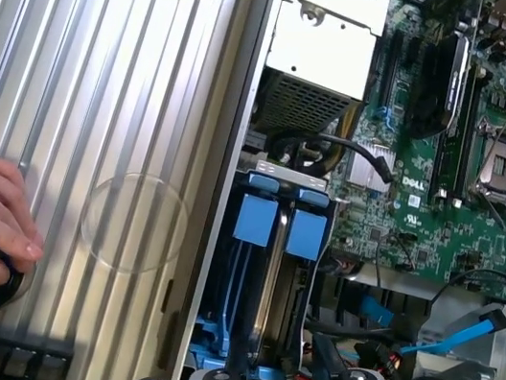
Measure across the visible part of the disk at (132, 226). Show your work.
True size ≈ 9.4 cm
Edges: (112, 268), (157, 178)
Size in pixels = sqrt((157 - 112)^2 + (268 - 178)^2) = 101 px
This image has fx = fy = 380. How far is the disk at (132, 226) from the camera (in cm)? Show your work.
Depth = focal length * true size / size in pixels = 380 * 9.4 / 101 = 35.4 cm
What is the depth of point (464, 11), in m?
0.35
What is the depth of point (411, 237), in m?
0.39
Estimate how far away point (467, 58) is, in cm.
33.9
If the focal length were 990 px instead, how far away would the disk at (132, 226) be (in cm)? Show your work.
Depth = focal length * true size / size in pixels = 990 * 9.4 / 101 = 92.1 cm
